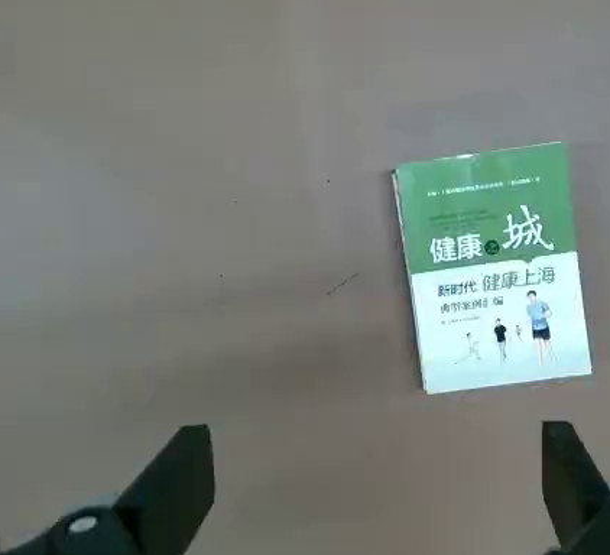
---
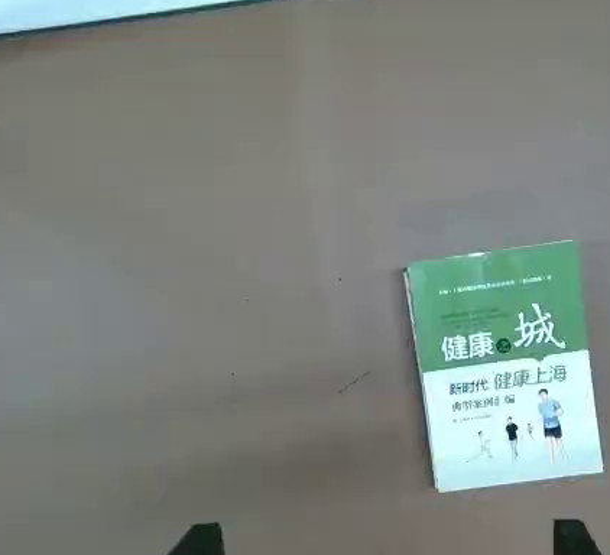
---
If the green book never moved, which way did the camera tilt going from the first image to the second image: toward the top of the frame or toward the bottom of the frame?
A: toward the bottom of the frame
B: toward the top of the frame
B
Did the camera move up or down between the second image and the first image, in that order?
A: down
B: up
A
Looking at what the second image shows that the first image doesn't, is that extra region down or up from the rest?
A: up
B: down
A
